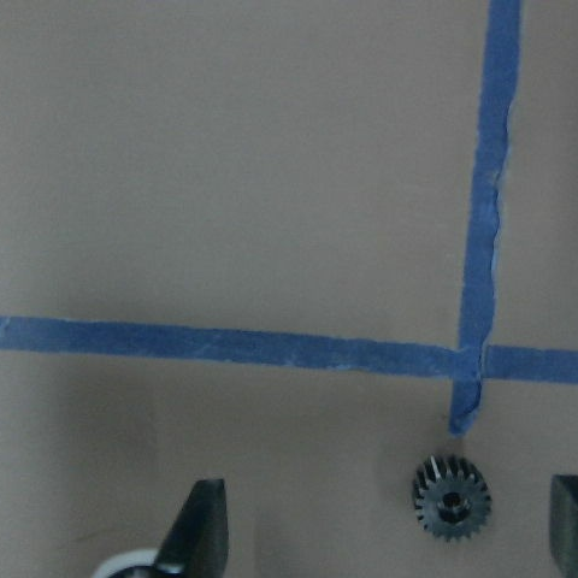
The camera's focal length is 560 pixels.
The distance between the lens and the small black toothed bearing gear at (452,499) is 17 cm.
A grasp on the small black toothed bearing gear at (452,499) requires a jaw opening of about 2 cm.
